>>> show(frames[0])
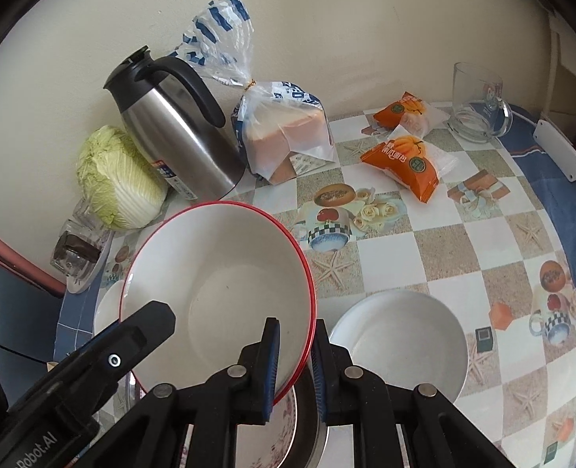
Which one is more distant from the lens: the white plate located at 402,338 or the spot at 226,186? the spot at 226,186
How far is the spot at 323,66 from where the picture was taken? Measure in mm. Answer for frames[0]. 332 millimeters
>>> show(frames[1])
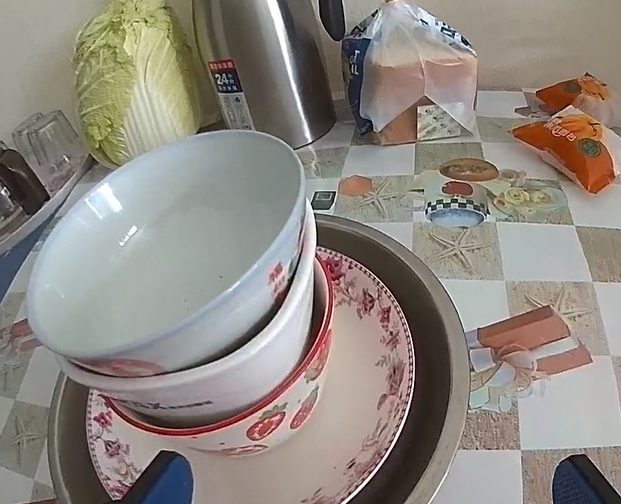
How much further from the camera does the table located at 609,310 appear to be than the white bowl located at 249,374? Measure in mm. 107 millimeters
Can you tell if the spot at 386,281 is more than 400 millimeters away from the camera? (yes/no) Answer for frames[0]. no
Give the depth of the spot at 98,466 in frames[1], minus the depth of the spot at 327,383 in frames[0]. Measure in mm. 109 millimeters
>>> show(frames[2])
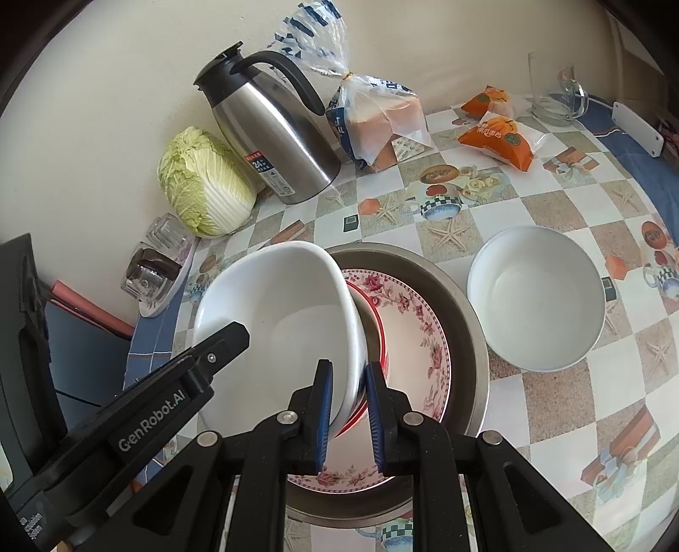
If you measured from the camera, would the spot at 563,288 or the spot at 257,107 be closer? the spot at 563,288
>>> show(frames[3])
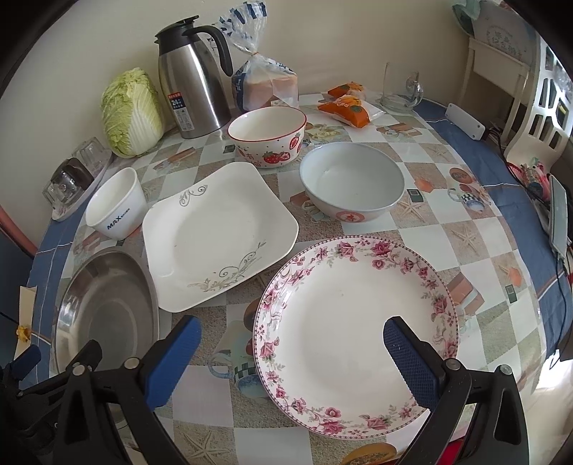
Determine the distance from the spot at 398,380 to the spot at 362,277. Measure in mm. 104 millimeters
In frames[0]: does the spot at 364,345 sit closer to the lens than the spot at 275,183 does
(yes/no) yes
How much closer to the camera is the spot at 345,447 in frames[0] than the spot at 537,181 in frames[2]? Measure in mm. 73 millimeters
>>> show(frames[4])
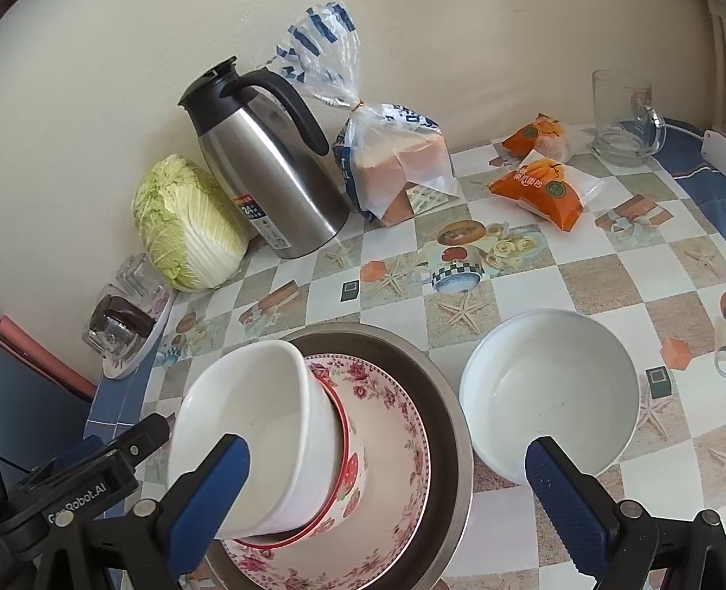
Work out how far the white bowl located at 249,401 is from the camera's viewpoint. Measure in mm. 190 millimeters
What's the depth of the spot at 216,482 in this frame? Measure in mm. 81 millimeters
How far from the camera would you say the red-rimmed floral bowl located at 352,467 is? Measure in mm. 152 millimeters
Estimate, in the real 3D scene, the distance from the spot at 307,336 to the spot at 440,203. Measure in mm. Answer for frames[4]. 230 millimeters
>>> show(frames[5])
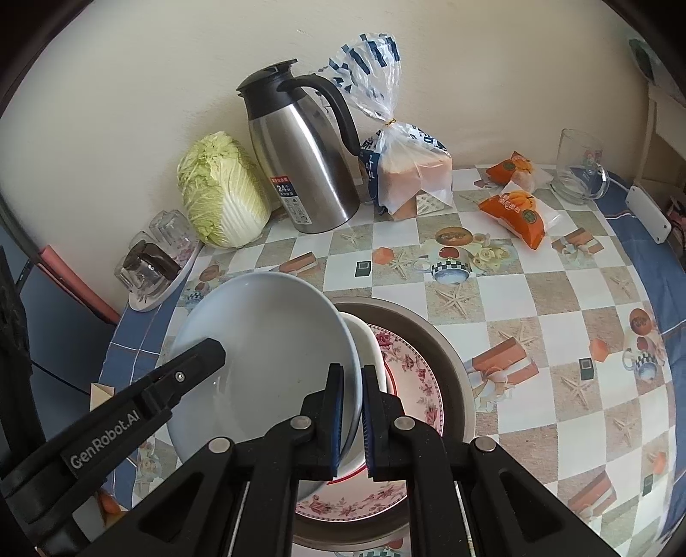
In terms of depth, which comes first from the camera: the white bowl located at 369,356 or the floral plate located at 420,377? the white bowl
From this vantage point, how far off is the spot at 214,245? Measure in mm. 433 millimeters
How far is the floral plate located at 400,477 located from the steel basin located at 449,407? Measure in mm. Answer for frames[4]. 58 millimeters
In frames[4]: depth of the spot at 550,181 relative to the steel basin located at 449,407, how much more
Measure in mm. 105 millimeters
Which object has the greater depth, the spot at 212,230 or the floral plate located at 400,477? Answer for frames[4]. the spot at 212,230
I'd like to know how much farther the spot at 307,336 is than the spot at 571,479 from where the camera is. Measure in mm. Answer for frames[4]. 200 millimeters
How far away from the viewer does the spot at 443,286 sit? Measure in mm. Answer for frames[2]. 174 millimeters
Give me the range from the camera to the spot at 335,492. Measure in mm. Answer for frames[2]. 140 millimeters
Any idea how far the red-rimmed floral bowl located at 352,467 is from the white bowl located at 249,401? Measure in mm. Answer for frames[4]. 79 millimeters
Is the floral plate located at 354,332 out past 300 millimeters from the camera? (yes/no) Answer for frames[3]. no
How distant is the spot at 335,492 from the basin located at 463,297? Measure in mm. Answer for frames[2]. 157 millimeters
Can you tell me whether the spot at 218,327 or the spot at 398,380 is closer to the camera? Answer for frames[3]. the spot at 398,380
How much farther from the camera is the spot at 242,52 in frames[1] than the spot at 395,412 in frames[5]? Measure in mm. 302 millimeters
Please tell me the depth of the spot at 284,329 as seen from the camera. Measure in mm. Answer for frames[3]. 183 millimeters
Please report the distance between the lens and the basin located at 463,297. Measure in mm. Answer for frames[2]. 163 millimeters
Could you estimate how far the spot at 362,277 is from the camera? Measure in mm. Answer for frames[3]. 203 millimeters
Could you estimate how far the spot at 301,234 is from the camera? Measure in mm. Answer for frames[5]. 434 millimeters
